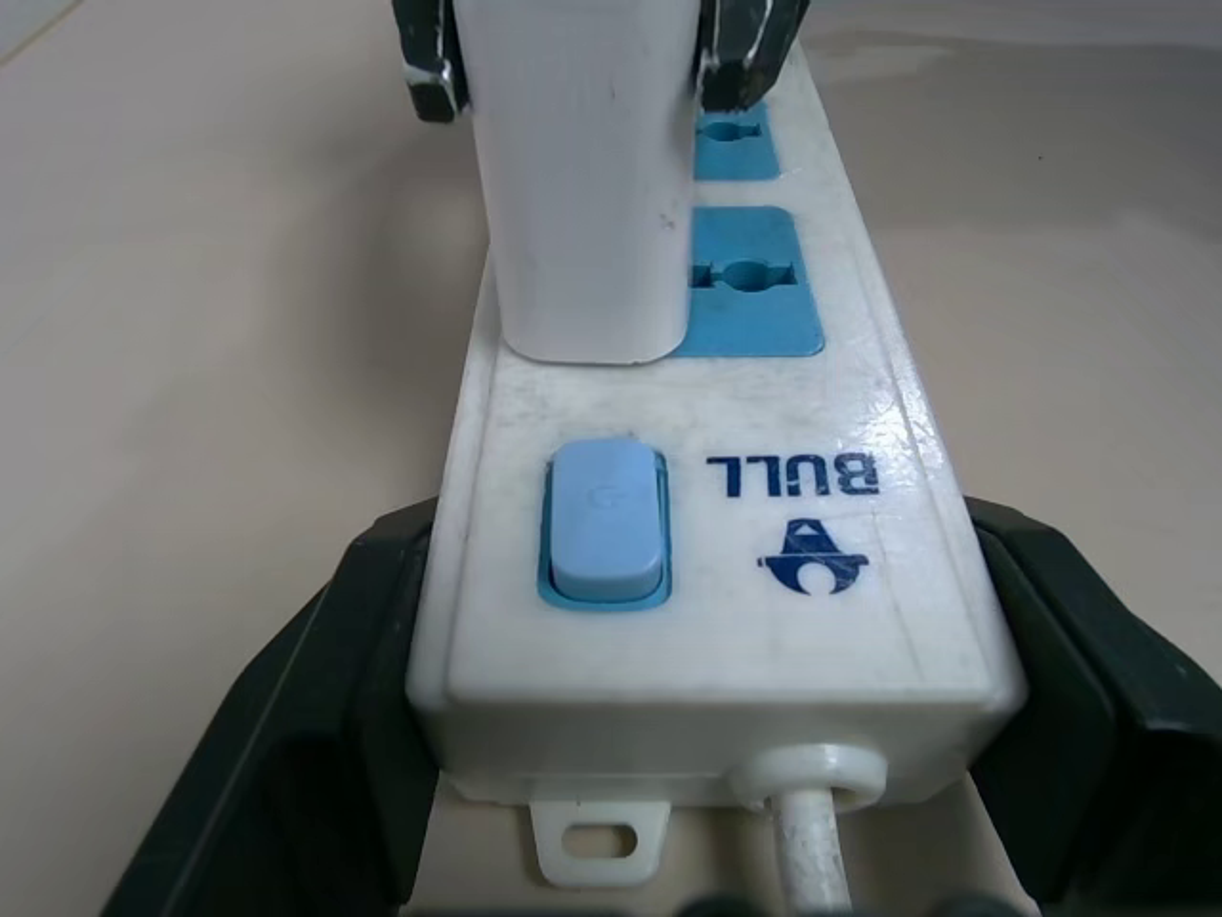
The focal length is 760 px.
Input: If the gripper were lined up over the blue switch but meant to reach the power strip, which way should it shift in the image, left or right?
Output: Right.
Input: Facing the camera, which way do I nudge the power strip so it gets nearer the blue switch, my right or left?
Output: Right.
